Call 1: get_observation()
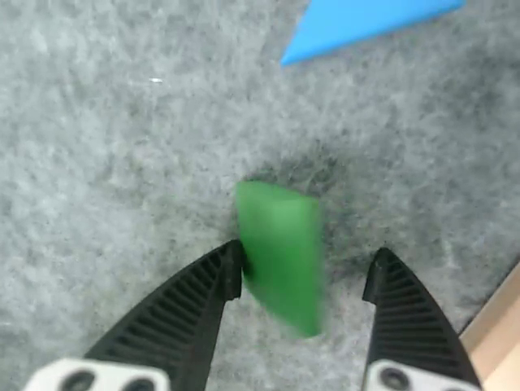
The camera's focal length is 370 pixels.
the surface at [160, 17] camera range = 10.5 centimeters
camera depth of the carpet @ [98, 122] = 11.5 centimeters
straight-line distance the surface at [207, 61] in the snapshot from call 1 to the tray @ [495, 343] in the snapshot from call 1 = 12.2 centimeters
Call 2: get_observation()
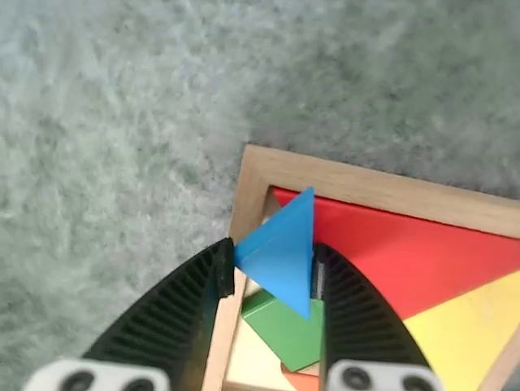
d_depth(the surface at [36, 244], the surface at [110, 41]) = 3.0 centimeters
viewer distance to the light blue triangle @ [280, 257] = 11.0 centimeters
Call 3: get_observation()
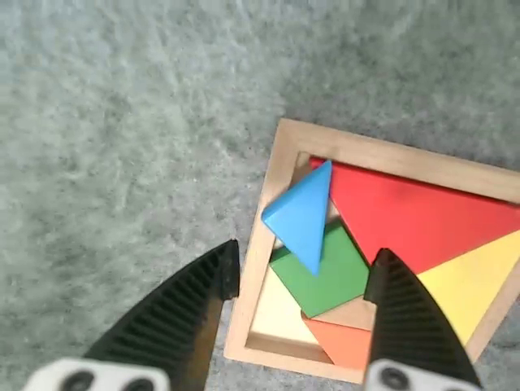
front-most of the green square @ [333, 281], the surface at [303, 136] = the surface at [303, 136]
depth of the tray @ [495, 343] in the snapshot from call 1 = 11.2 centimeters
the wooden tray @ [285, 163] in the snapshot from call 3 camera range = 14.3 centimeters
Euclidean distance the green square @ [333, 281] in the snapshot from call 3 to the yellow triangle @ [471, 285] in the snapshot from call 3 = 6.0 centimeters
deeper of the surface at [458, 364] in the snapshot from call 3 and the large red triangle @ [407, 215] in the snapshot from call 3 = the large red triangle @ [407, 215] in the snapshot from call 3
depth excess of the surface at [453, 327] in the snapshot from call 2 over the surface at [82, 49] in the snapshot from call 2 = 2.8 centimeters
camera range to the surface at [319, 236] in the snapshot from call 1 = 11.8 centimeters
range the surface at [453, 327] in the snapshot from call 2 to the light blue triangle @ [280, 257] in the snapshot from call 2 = 7.6 centimeters
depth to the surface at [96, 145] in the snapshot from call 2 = 12.1 centimeters
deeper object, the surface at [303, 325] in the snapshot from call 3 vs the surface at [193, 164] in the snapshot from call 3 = the surface at [303, 325] in the snapshot from call 3
